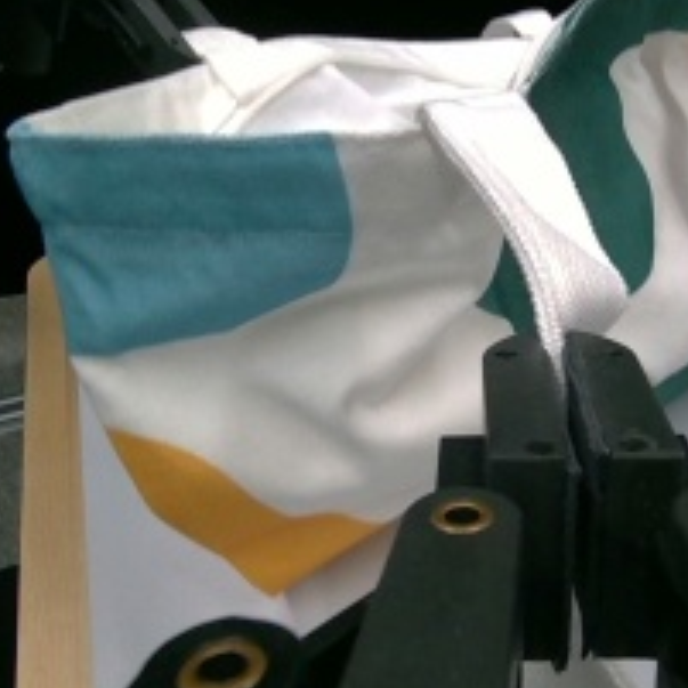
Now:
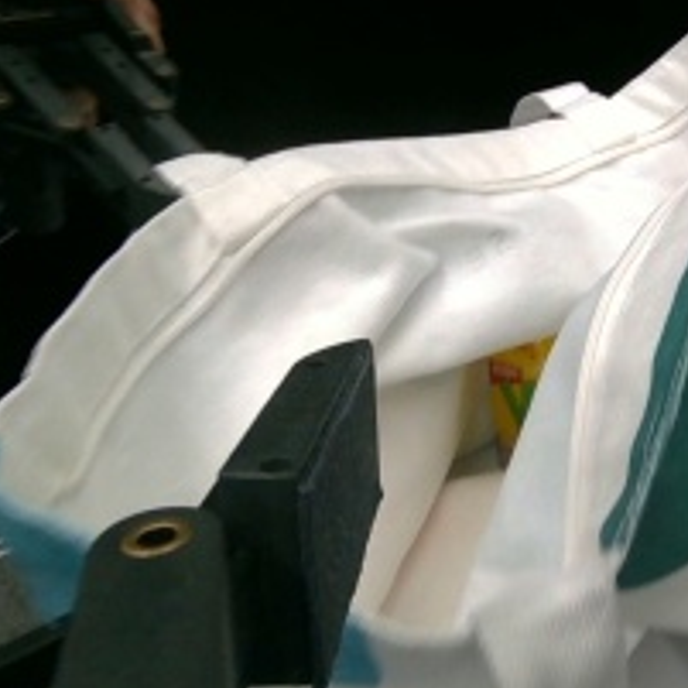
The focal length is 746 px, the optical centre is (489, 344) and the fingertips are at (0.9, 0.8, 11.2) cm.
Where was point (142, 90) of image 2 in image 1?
out of view
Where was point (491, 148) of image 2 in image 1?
[464, 53]
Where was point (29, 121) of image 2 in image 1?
out of view
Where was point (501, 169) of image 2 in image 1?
[473, 69]
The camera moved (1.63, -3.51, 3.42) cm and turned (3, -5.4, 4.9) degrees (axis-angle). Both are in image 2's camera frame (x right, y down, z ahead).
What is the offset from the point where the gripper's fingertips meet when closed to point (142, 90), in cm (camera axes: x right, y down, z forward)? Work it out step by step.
In image 1: out of view, so can't triangulate
Depth by eye ≈ 27.6 cm
Right of the camera ≈ -13.0 cm
Down from the camera ≈ -9.5 cm
Offset = (right, down, depth) - fingertips = (-13.0, -9.5, 27.6) - (0.9, 0.8, 11.2) = (-13.9, -10.3, 16.4) cm
Between the fingers? no
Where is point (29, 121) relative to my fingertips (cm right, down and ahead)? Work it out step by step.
In image 1: out of view, so can't triangulate
Depth by eye ≈ 25.0 cm
Right of the camera ≈ -15.6 cm
Down from the camera ≈ -7.6 cm
Offset = (right, down, depth) - fingertips = (-15.6, -7.6, 25.0) - (0.9, 0.8, 11.2) = (-16.5, -8.4, 13.8) cm
Between the fingers? no
